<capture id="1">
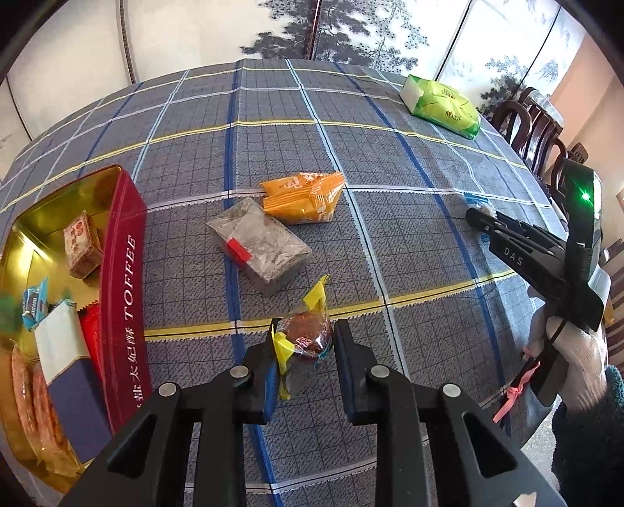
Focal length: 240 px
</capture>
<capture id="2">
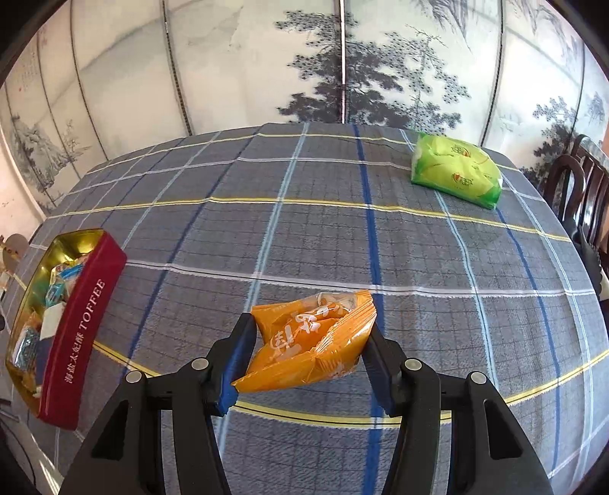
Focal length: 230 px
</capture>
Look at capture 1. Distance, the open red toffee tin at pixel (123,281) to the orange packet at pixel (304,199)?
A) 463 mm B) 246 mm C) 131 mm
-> C)
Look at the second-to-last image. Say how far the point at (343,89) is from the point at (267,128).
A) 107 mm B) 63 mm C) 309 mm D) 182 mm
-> D)
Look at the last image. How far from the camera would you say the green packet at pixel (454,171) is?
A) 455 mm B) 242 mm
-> B)
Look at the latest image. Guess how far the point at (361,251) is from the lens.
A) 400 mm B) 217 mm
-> B)
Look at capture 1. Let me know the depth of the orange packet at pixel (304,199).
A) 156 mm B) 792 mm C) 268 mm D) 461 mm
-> A)
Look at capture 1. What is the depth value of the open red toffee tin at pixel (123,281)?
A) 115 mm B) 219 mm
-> A)
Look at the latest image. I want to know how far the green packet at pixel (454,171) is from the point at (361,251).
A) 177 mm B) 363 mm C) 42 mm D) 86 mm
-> A)
